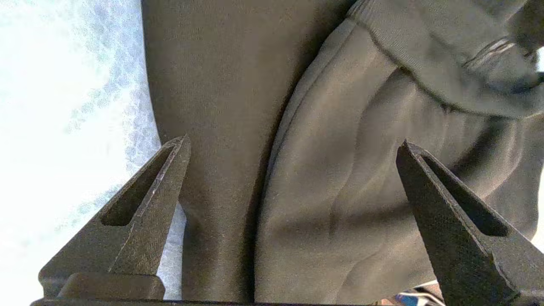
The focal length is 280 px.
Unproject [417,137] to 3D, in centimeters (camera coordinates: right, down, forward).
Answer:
(13.0, -1.7, 24.9)

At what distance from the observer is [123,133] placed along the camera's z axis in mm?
150

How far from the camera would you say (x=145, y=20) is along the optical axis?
0.133 m

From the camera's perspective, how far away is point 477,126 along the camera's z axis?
0.303 m

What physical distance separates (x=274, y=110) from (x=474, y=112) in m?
0.249

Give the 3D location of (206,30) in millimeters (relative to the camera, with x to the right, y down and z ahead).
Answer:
(-32, -61, 133)

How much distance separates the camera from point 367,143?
213mm

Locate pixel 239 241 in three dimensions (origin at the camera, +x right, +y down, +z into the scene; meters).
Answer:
(-0.020, 0.050, 0.163)

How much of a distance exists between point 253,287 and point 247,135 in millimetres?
102

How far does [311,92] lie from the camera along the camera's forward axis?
0.564ft

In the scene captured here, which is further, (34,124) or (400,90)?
(400,90)

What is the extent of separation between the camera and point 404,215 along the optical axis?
0.230 m

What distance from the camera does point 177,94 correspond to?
0.443 ft

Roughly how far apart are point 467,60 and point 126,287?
0.344 m

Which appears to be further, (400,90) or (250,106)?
(400,90)

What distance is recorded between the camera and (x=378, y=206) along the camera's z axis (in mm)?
222

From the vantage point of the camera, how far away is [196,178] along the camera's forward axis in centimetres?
14.4

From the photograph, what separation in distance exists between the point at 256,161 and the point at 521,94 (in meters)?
0.356

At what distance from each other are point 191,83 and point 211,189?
0.054m

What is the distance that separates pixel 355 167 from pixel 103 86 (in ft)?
0.554
